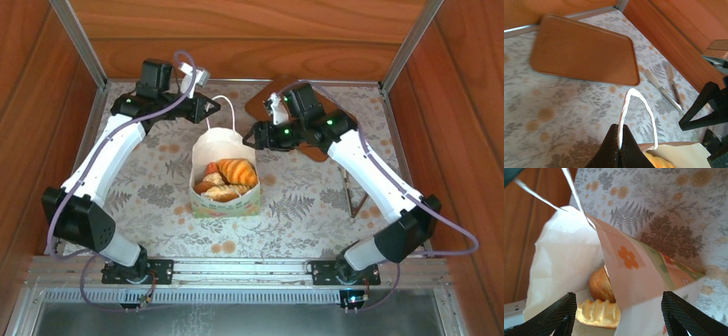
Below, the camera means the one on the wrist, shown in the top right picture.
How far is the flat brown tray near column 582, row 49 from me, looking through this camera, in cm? 50.4 centimeters
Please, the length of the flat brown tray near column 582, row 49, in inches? 15.2 inches
